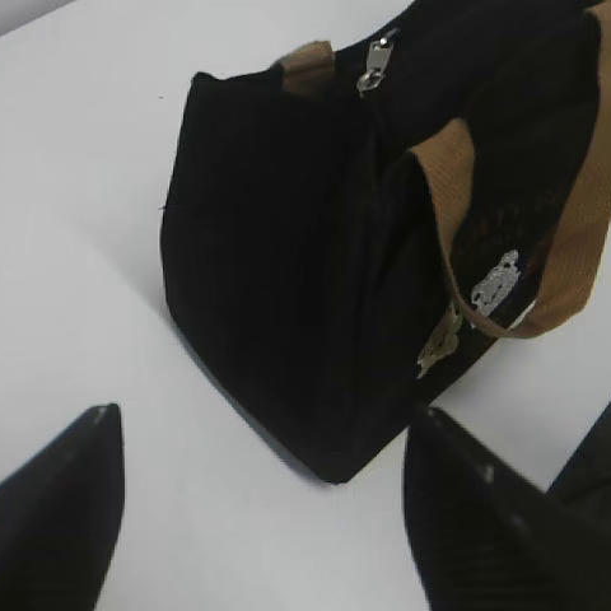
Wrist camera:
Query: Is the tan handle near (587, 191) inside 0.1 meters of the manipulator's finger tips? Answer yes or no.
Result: No
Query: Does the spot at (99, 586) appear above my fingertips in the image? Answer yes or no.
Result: No
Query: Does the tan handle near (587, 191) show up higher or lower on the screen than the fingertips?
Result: Higher
